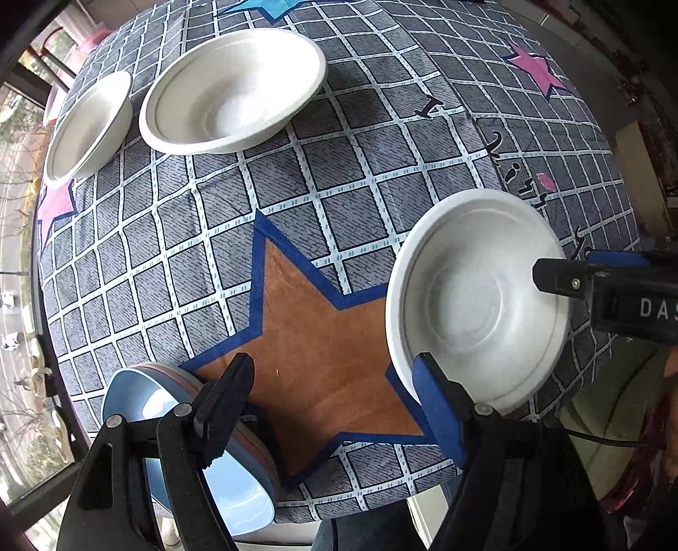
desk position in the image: (339, 177)
